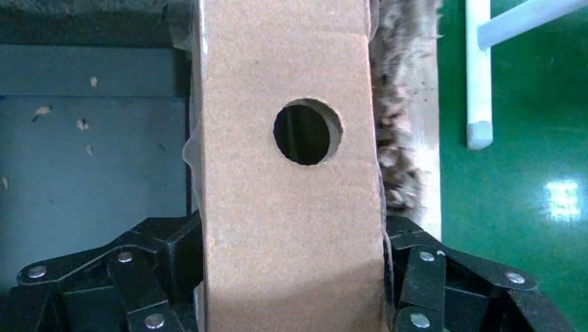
Input: Which one is farther, camera-wise: point (361, 129) or point (132, 128)?
Output: Point (132, 128)
Input: Find the real distance, not the image one, between the box at (284, 230) and point (361, 129). No need to be exact.
Output: 4 cm
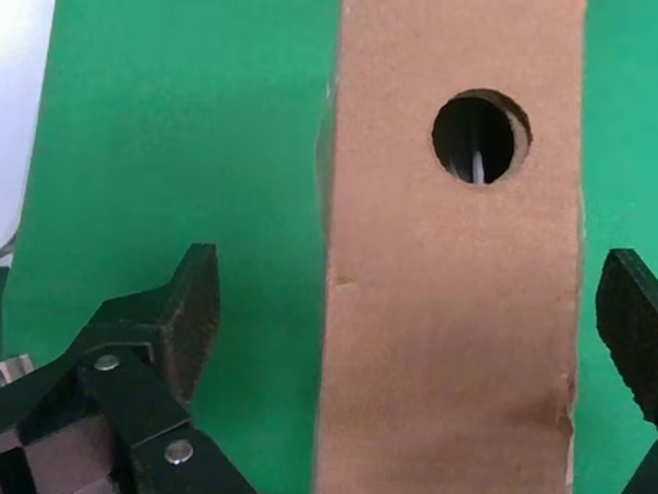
Input: Find the real distance, not the image one, between point (225, 130) and point (144, 124). No need to be exact.
Output: 5 cm
